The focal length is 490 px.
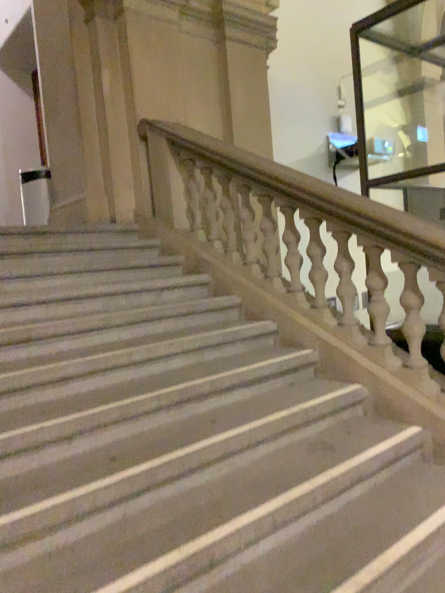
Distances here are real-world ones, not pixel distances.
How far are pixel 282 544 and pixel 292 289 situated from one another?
1712 millimetres

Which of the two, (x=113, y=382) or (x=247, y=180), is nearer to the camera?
(x=113, y=382)

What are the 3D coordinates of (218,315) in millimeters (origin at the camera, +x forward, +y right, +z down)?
(3082, -23, 157)

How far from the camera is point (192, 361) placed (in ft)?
8.37

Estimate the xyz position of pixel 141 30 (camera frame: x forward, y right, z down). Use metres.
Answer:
(4.15, -0.68, -2.19)

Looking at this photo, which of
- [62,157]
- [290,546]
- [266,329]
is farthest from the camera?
[62,157]

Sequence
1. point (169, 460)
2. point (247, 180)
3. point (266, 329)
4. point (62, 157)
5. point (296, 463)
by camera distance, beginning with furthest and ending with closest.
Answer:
point (62, 157)
point (247, 180)
point (266, 329)
point (296, 463)
point (169, 460)

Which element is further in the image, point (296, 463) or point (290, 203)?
point (290, 203)

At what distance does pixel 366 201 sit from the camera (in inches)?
103

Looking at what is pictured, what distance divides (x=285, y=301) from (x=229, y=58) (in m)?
2.94

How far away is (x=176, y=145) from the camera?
3812 mm

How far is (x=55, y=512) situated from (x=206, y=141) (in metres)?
2.70

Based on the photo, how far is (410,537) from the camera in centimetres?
170

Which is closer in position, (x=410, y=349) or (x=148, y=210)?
(x=410, y=349)

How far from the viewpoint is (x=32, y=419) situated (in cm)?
190

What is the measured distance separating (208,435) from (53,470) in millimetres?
623

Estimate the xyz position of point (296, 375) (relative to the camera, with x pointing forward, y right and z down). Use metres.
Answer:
(2.68, 0.41, 0.46)

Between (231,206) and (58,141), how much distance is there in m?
2.11

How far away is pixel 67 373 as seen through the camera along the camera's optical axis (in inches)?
87.8

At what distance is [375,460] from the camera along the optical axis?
2.09 metres

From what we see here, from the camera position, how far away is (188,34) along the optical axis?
457cm

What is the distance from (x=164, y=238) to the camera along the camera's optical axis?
155 inches

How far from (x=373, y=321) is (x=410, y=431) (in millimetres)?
653
